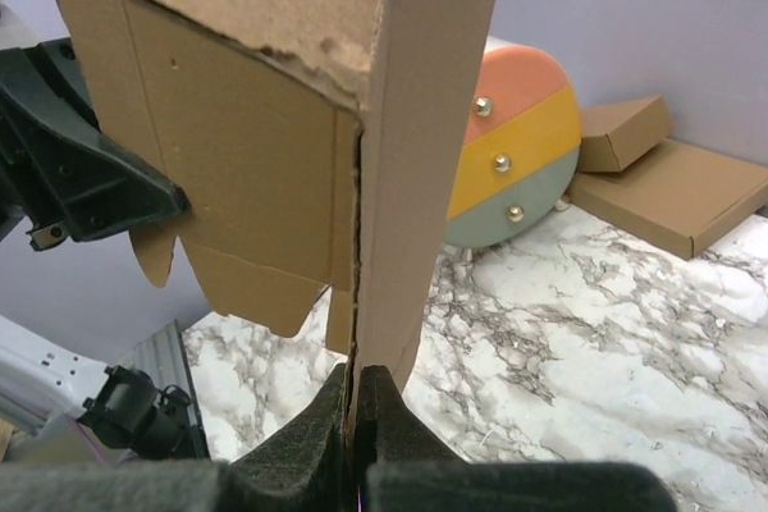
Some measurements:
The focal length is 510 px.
Prompt: Is the cardboard at (306, 120) on the gripper's line, within 2 cm?
Response: no

Prompt: How far ahead along the tool axis is the cardboard at (306, 120) from the TCP in centimetres? Digits only.
Response: 10.4

